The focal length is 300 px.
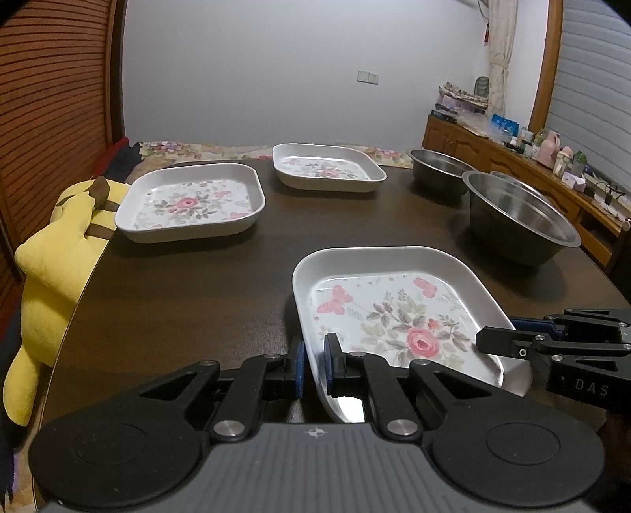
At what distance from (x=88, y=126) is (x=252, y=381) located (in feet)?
3.891

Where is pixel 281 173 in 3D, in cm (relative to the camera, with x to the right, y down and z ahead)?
(-4.6, -12.3, 34.0)

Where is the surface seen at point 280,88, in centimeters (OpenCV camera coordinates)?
(-27.9, -134.7, 181.3)

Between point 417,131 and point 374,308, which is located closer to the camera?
point 374,308

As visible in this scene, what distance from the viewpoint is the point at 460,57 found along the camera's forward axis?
178.4 centimetres

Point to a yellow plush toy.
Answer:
[59, 253]

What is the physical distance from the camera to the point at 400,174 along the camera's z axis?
1.521 ft

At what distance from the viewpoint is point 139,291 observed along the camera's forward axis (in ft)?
0.635

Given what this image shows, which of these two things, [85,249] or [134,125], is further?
[134,125]

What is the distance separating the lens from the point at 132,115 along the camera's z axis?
64.23 inches

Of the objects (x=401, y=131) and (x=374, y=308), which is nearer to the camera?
(x=374, y=308)

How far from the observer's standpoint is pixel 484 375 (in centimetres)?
16.7

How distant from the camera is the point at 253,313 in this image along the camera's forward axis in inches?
7.67

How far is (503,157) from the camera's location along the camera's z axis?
142.4cm

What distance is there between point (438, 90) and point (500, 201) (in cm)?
229.8

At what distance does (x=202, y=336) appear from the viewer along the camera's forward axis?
0.173 metres

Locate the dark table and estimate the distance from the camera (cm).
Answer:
[197,284], 20.8 cm

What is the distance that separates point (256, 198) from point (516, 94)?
2.387 m

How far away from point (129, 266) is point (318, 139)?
2199 mm
